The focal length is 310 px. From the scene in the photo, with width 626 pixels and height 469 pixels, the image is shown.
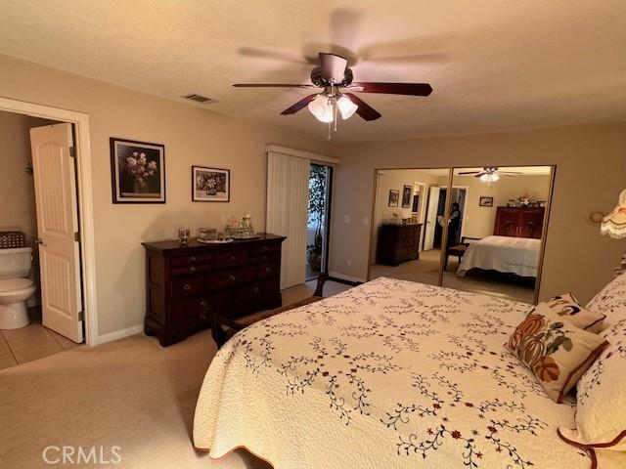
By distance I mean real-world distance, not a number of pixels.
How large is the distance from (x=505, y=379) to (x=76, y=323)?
3.43 metres

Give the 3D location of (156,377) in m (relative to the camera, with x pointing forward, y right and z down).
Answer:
(2.49, -1.25, 1.14)

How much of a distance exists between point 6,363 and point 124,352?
851mm

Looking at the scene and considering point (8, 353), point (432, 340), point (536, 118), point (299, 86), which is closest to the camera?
point (432, 340)

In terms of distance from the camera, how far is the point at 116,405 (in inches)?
85.1

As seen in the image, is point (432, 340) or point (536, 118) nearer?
point (432, 340)

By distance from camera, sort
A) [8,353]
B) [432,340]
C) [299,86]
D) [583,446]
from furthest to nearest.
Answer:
[8,353]
[299,86]
[432,340]
[583,446]

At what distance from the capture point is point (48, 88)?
245 cm

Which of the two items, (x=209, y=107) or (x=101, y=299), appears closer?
(x=101, y=299)

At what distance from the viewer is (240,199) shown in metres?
4.09

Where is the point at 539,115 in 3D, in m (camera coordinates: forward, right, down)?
(3.26, 2.36, -1.24)

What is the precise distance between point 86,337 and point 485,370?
3.29 meters

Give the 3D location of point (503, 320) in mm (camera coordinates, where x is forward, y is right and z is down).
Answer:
(2018, 1229, 559)

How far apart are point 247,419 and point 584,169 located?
429 centimetres

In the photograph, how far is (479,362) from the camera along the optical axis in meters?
1.48

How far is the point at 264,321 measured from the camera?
1.85 metres

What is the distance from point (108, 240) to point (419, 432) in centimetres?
301

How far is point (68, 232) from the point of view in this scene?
9.27 feet

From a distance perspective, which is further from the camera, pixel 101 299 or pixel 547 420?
pixel 101 299

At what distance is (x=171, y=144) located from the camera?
3.29 meters

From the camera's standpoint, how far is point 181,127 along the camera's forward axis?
131 inches

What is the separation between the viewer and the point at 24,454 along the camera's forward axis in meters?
1.74

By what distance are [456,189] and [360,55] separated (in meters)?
3.05
